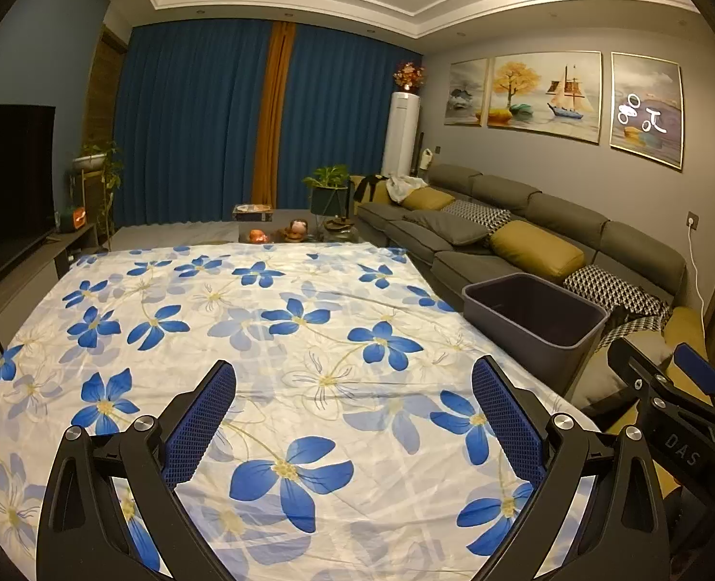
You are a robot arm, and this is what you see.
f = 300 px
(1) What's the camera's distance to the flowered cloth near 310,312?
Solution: 38.4 centimeters
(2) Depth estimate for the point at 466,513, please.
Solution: 17.2 centimeters
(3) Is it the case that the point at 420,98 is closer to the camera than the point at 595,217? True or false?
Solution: False
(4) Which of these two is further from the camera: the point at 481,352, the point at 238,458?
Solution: The point at 481,352
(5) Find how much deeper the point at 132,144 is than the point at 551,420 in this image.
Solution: 210.9 centimeters
